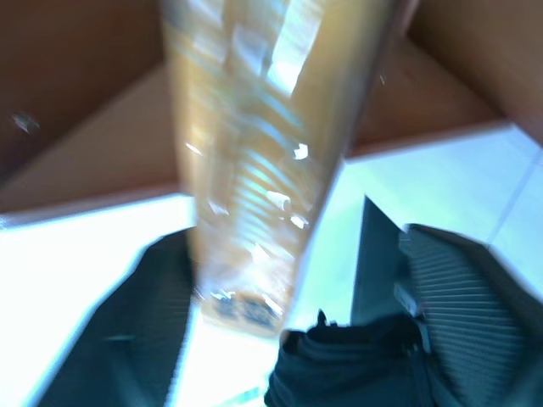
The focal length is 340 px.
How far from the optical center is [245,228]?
3.00 inches

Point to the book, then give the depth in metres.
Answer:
(255, 127), 0.063 metres

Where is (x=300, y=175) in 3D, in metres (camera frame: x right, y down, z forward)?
(0.006, -0.006, 0.069)

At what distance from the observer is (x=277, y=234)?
79mm

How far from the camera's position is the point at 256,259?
8.4 centimetres

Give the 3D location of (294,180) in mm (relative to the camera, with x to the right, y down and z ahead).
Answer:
(5, -5, 69)

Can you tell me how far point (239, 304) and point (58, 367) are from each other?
0.149ft

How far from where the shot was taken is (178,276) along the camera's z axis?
78mm

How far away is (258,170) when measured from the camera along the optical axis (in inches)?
2.64

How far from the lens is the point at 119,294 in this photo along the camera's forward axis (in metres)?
0.070

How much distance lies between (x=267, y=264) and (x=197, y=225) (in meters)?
0.020

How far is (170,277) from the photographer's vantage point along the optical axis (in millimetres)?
75

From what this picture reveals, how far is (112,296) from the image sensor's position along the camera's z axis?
0.228ft

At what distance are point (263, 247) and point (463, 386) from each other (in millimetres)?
53

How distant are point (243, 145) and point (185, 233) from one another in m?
0.037
